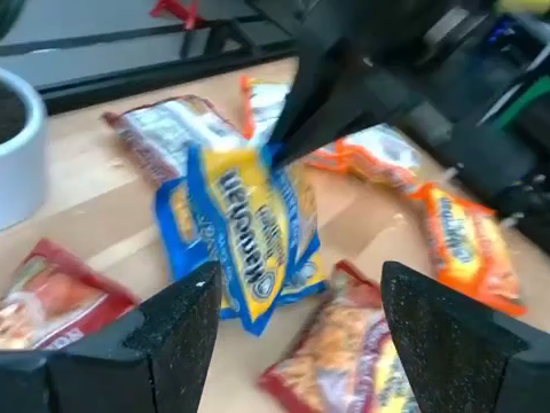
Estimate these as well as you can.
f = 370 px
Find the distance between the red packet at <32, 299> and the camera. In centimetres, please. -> Maybe 20.8cm.
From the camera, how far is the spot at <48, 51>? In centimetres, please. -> About 159.5cm.
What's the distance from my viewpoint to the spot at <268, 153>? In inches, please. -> I'd estimate 8.8in.
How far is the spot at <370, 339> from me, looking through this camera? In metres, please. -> Approximately 0.289m.
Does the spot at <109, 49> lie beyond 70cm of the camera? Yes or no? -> yes
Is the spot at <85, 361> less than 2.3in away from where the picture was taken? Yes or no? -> yes
